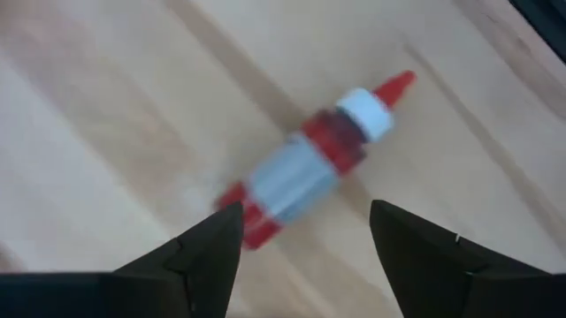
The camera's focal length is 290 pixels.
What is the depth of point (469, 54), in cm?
16.2
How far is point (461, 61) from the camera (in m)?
0.163
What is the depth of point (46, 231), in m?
0.176
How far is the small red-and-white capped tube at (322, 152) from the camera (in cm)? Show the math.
Real size ≈ 3.1 cm
Edge pixels: (300, 127), (342, 175)
Size in the image = √((342 - 300)² + (175 - 127)²) = 64 px
Depth = focal length · real size / size in the image = 290 · 3.1 / 64 = 14.0 cm
